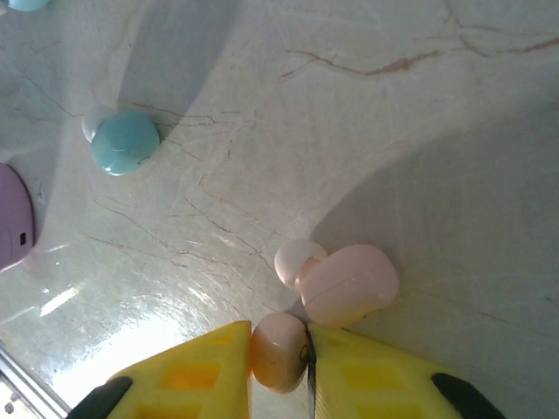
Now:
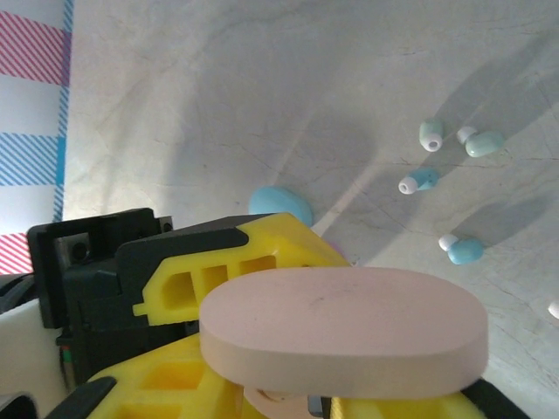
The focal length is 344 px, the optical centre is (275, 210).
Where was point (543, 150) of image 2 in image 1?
out of view
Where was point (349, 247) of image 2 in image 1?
[27, 165]
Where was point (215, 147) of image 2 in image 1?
out of view
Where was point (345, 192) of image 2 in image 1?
out of view
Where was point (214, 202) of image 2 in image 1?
out of view
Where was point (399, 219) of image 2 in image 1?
[53, 94]
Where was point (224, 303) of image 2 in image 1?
moved
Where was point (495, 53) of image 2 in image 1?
out of view
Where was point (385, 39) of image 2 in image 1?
out of view
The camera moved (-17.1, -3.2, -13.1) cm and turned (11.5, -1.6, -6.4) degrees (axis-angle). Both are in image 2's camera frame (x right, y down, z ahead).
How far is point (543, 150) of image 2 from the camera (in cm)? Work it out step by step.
In image 1: out of view, so can't triangulate
Depth ≈ 21.1 cm
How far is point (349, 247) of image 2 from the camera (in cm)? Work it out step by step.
In image 1: (27, 165)
Lens distortion: small
With the camera's turn undone = (27, 165) rotated by (-11.5, 1.6, 6.4) degrees = (47, 208)
Shift in x = 47 − 349 = -302 px
Pixels from centre = 47 − 275 = -228 px
Depth = (focal length × move right − pixels from centre × move ahead) / shift = (344 × (-17.1) − (-228) × (-13.1)) / (-302) = (-5882.4 − 2986.8) / (-302) = -8869.2 / (-302) = 29.4 cm
